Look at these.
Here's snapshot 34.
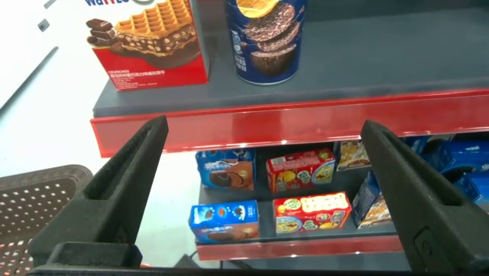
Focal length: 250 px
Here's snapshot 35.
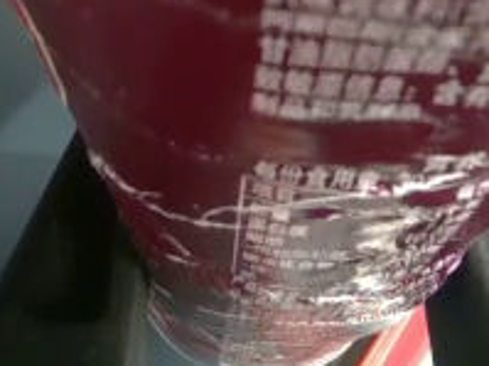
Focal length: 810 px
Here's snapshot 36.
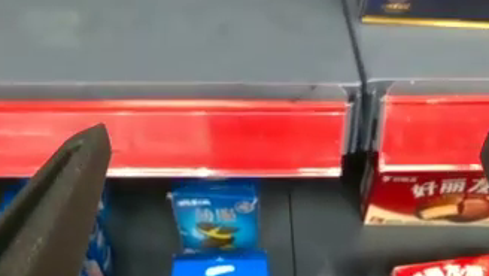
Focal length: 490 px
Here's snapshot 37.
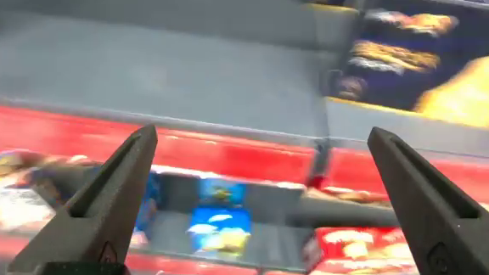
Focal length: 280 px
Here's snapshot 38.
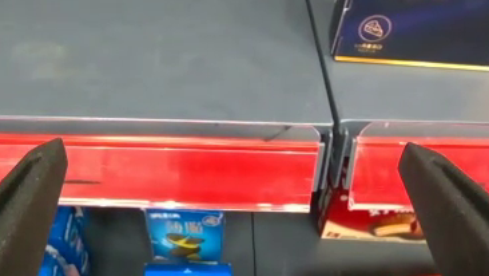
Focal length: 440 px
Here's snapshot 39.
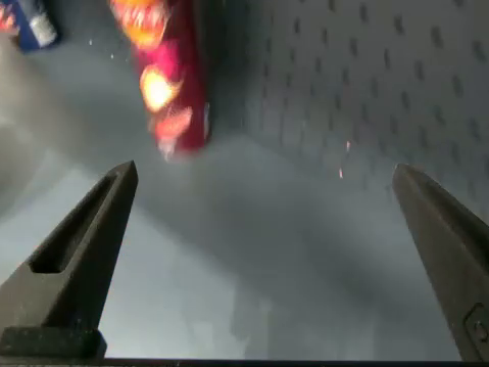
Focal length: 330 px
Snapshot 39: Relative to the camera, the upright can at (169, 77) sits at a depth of 29.5 centimeters.
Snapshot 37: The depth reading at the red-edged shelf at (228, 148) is 24.3 centimeters.
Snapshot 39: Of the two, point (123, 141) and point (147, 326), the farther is point (123, 141).
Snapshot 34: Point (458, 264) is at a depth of 6.8 centimeters.
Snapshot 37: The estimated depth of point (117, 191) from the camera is 8.5 centimeters.
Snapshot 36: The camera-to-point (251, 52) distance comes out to 26.5 centimeters.
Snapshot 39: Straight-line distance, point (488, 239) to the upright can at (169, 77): 26.9 centimeters.
